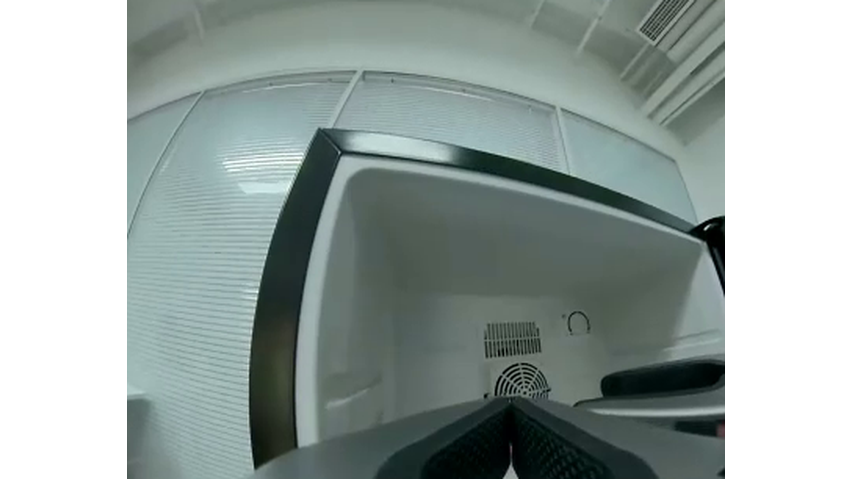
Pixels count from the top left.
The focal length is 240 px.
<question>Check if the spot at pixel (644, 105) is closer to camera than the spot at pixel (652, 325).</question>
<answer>no</answer>
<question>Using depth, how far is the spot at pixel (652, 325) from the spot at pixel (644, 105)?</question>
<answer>approx 211.7 centimetres</answer>
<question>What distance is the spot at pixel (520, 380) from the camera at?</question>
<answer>Maybe 26.4 centimetres.</answer>
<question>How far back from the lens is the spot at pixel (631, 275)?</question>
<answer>Approximately 22.3 centimetres.</answer>
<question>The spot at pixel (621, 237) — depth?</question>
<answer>That's 16.1 centimetres.</answer>
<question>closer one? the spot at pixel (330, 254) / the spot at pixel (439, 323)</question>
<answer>The closer one is the spot at pixel (330, 254).</answer>
